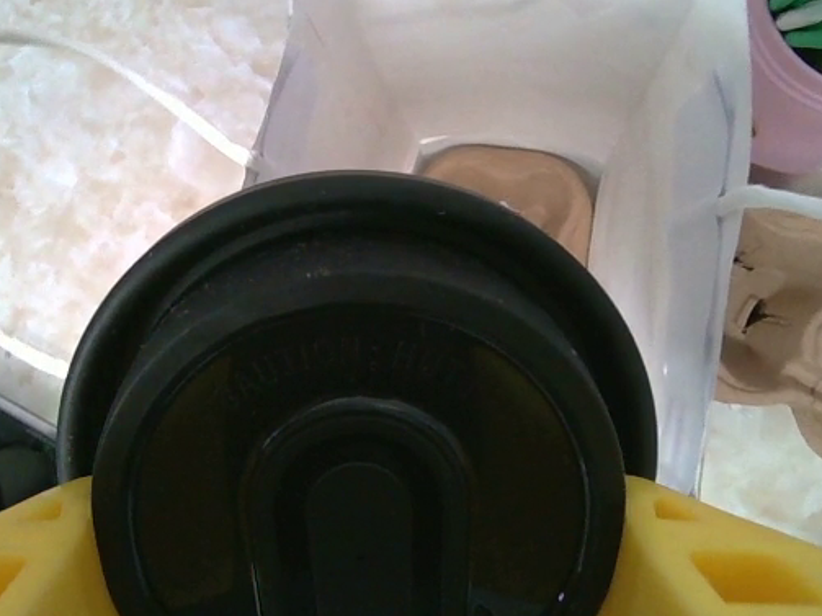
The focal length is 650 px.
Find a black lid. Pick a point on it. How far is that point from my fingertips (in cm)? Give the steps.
Where the fingertips would meet: at (359, 517), depth ≈ 9.3 cm
Black lid: at (357, 373), depth ≈ 7.6 cm
Ahead = object depth - fingertip depth = 7.6 - 9.3 = -1.7 cm
Right of the fingertips ≈ 0.0 cm
Down from the fingertips ≈ -2.4 cm
Distance = √(ahead² + right² + down²) = √((-1.7)² + 0.0² + (-2.4)²) = 2.9 cm
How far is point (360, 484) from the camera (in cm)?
7.6
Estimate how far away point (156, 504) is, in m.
0.079
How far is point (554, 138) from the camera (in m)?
0.365
